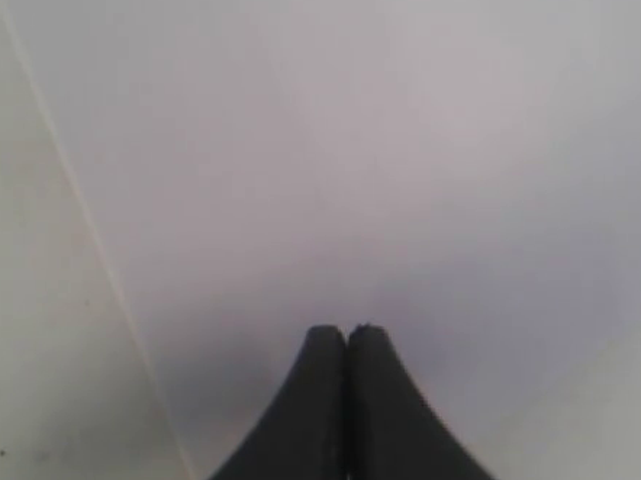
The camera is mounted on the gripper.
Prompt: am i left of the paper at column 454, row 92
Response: Yes.

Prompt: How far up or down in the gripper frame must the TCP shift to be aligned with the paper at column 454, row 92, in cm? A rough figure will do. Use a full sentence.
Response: In the tool frame, the up-or-down offset from the tool line to the paper at column 454, row 92 is 4 centimeters up.

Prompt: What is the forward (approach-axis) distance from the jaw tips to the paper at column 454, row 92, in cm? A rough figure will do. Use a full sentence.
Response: Projected onto the approach axis, the distance from the fingertips to the paper at column 454, row 92 comes to 5 centimeters.

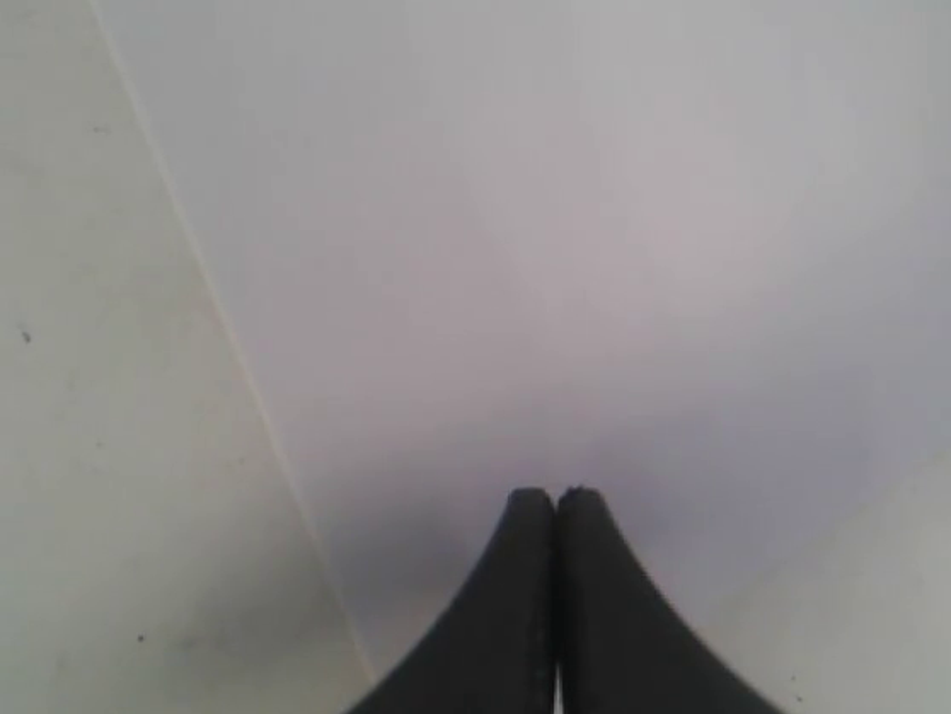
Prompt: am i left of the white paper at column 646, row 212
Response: Yes.

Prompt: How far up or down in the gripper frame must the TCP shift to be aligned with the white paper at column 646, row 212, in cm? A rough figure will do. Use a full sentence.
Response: In the tool frame, the up-or-down offset from the tool line to the white paper at column 646, row 212 is 4 centimeters up.

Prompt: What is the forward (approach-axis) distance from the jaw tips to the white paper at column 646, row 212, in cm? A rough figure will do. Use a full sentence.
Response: Projected onto the approach axis, the distance from the fingertips to the white paper at column 646, row 212 comes to 4 centimeters.

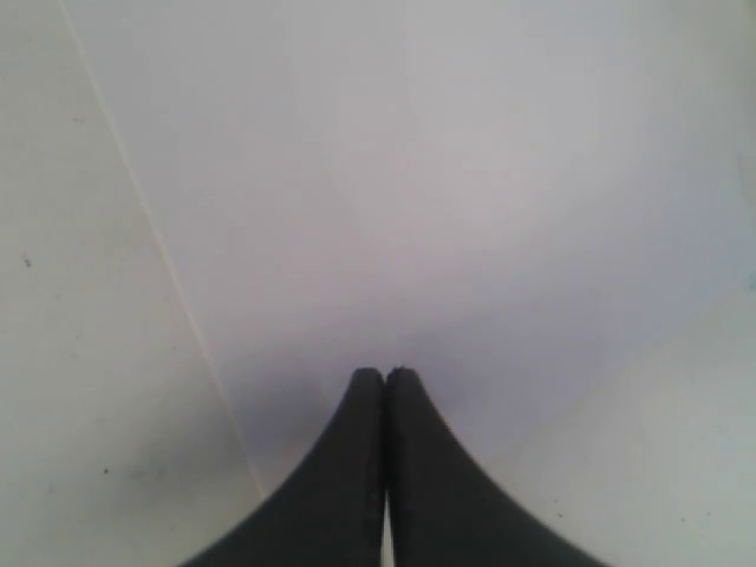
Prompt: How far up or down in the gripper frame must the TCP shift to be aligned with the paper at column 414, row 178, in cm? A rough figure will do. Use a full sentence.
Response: In the tool frame, the up-or-down offset from the tool line to the paper at column 414, row 178 is 4 centimeters up.

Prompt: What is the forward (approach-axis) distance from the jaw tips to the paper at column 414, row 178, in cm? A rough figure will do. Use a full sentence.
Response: Projected onto the approach axis, the distance from the fingertips to the paper at column 414, row 178 comes to 4 centimeters.

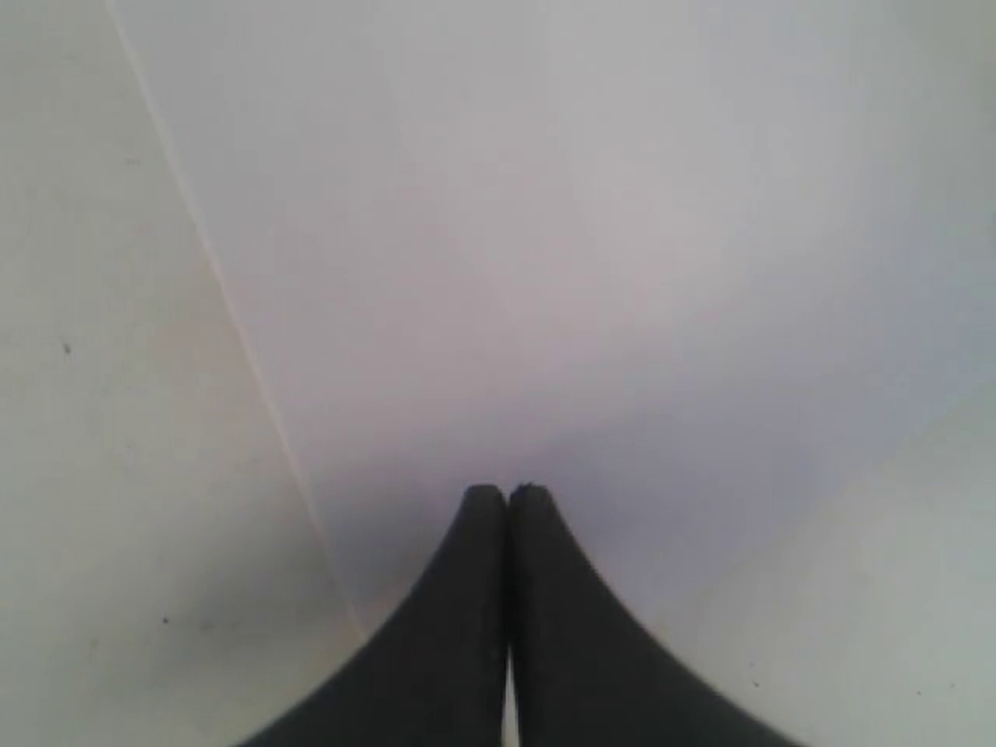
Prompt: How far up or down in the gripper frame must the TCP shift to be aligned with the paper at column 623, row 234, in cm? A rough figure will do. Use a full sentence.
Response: In the tool frame, the up-or-down offset from the tool line to the paper at column 623, row 234 is 4 centimeters up.

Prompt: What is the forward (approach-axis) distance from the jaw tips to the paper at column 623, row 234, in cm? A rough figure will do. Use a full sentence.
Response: Projected onto the approach axis, the distance from the fingertips to the paper at column 623, row 234 comes to 5 centimeters.

